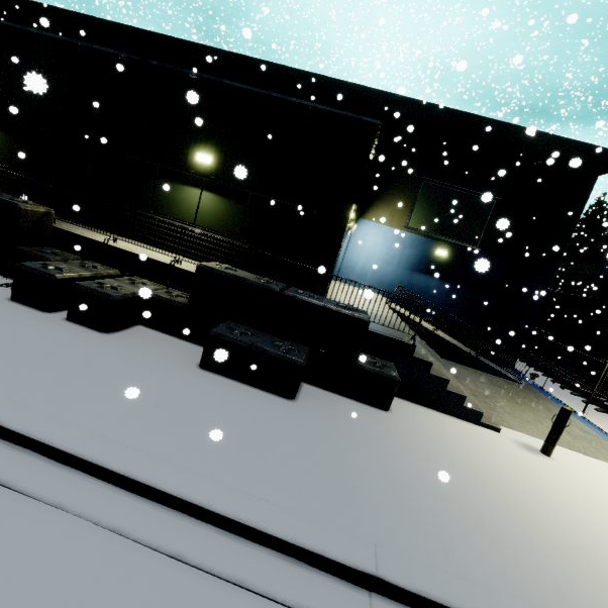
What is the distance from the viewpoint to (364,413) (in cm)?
660

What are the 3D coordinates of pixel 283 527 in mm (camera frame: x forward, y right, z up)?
(3451, -216, -2361)

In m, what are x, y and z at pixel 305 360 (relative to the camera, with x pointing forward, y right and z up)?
(6.30, 0.04, -1.08)

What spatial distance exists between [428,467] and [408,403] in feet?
7.92

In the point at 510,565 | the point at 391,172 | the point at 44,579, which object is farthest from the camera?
the point at 391,172

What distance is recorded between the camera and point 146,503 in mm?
3484

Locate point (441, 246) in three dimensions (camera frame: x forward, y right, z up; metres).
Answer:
(16.63, 7.13, 2.96)

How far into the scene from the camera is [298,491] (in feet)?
13.3

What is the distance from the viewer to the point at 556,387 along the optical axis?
50.0ft

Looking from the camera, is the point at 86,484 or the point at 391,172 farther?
the point at 391,172

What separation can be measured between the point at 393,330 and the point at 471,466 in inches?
141

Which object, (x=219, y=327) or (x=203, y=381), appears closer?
(x=203, y=381)

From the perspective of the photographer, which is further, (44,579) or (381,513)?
(381,513)

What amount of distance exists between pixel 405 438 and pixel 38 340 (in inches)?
267

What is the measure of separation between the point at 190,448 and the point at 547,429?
1002 centimetres

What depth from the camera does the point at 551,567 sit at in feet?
13.5

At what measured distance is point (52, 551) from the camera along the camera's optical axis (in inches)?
113

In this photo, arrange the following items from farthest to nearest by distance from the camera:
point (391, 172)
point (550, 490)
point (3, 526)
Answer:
point (391, 172) → point (550, 490) → point (3, 526)

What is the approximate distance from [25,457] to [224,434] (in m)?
2.21

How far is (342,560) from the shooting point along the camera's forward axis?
332 cm

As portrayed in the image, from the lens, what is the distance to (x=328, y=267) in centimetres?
918

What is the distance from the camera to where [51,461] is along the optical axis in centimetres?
363

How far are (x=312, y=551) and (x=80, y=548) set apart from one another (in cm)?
218
